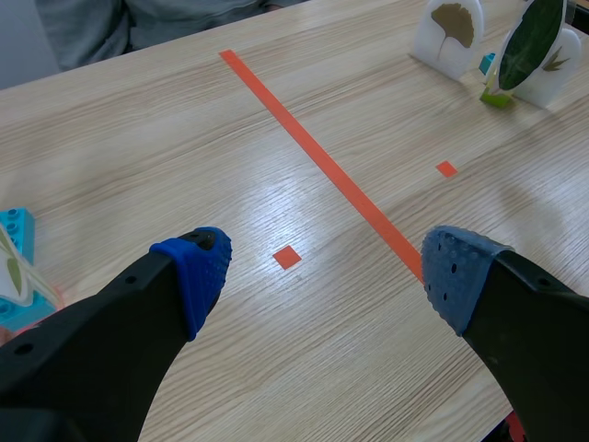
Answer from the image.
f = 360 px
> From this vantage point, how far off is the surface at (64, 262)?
Roughly 33.0 centimeters
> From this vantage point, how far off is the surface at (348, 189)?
Roughly 38.9 centimeters
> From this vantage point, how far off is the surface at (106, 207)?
Roughly 36.3 centimeters
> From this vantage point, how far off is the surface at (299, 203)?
Roughly 37.7 centimeters
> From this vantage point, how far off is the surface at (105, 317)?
Roughly 7.5 centimeters
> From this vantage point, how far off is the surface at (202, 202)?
Roughly 37.2 centimeters
